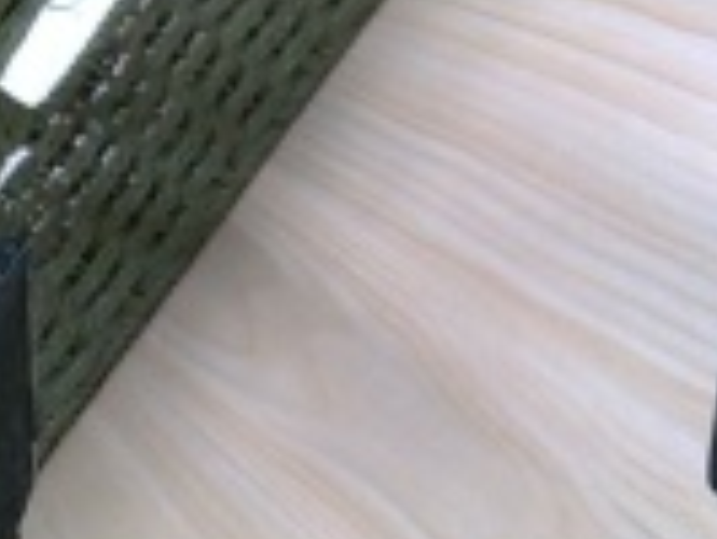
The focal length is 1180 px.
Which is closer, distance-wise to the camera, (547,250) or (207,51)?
(547,250)

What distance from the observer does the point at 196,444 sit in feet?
1.12

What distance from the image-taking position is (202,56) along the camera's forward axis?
360 mm

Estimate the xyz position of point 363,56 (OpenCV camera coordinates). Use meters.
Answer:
(0.001, -0.069, 0.377)

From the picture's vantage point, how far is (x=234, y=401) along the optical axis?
34.0cm

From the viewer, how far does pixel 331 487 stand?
11.88 inches

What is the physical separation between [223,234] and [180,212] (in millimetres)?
16

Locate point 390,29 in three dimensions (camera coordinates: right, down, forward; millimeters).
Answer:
(10, -77, 374)

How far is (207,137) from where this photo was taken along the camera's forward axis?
0.37 meters

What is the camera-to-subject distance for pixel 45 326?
367 mm

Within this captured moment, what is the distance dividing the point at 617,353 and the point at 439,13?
0.457 feet

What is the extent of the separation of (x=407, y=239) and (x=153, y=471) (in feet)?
0.34

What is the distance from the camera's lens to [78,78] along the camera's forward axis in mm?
343

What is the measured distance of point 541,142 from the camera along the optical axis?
1.009 ft

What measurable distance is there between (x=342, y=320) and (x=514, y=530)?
0.285 feet

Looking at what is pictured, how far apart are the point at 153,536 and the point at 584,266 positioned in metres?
0.15

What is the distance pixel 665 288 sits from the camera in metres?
0.26

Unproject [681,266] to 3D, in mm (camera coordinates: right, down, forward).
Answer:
(70, -1, 265)

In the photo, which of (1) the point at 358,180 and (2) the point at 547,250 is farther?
(1) the point at 358,180

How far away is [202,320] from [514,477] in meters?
0.14
